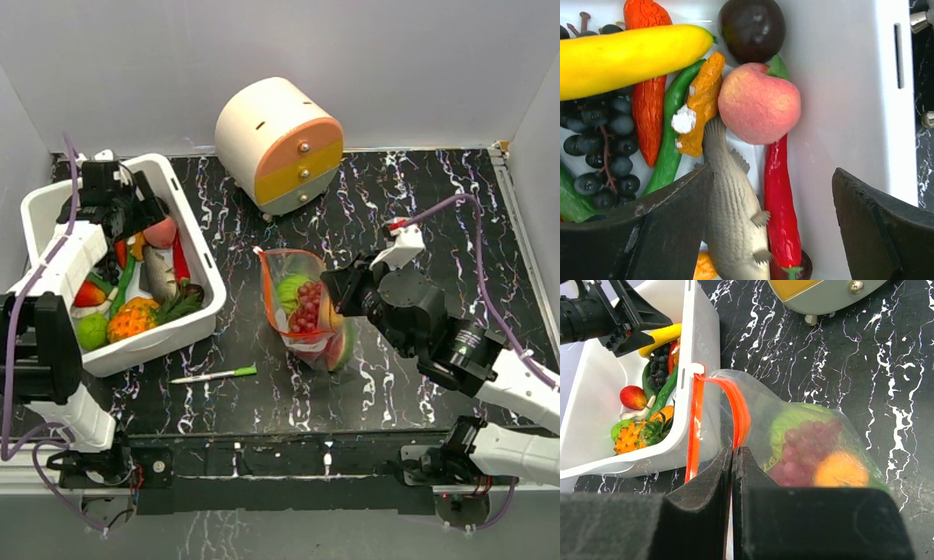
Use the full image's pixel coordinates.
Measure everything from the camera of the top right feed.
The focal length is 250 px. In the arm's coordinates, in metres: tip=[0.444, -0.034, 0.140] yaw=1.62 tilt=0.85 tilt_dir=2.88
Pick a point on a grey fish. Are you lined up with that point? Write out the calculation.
Grey fish: at (733, 227)
Going straight down, the gripper lands at: (738, 154)
Error right in the image ≈ -0.009 m
Error up in the image ≈ -0.067 m
Image right, in the arm's axes = (cos(yaw), sin(yaw)) = (cos(1.62), sin(1.62)) = (-0.049, 0.999)
Image up, in the arm's axes = (-sin(yaw), cos(yaw)) = (-0.999, -0.049)
Move = error right × image right + error up × image up = -0.009 × (-0.049, 0.999) + (-0.067) × (-0.999, -0.049) = (0.067, -0.006) m
Target = tip + move = (0.444, -0.034) + (0.067, -0.006) = (0.511, -0.040) m
Distance to move = √(0.067² + (-0.006)²) = 0.067 m
Lined up (within 0.02 m)? 0.067 ≥ 0.02, so no
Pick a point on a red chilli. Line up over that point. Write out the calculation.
Red chilli: at (779, 198)
Going straight down, the gripper lands at: (738, 154)
Error right in the image ≈ 0.040 m
Error up in the image ≈ -0.045 m
Image right, in the arm's axes = (cos(yaw), sin(yaw)) = (cos(1.62), sin(1.62)) = (-0.049, 0.999)
Image up, in the arm's axes = (-sin(yaw), cos(yaw)) = (-0.999, -0.049)
Move = error right × image right + error up × image up = 0.040 × (-0.049, 0.999) + (-0.045) × (-0.999, -0.049) = (0.043, 0.042) m
Target = tip + move = (0.444, -0.034) + (0.043, 0.042) = (0.487, 0.008) m
Distance to move = √(0.043² + 0.042²) = 0.060 m
Lined up before moving (within 0.02 m)? 0.060 ≥ 0.02, so no
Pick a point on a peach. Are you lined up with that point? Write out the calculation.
Peach: at (757, 102)
Going straight down, the gripper lands at: (738, 154)
Error right in the image ≈ 0.005 m
Error up in the image ≈ 0.047 m
Image right, in the arm's axes = (cos(yaw), sin(yaw)) = (cos(1.62), sin(1.62)) = (-0.049, 0.999)
Image up, in the arm's axes = (-sin(yaw), cos(yaw)) = (-0.999, -0.049)
Move = error right × image right + error up × image up = 0.005 × (-0.049, 0.999) + 0.047 × (-0.999, -0.049) = (-0.047, 0.003) m
Target = tip + move = (0.444, -0.034) + (-0.047, 0.003) = (0.397, -0.031) m
Distance to move = √((-0.047)² + 0.003²) = 0.047 m
Lined up (within 0.02 m)? 0.047 ≥ 0.02, so no
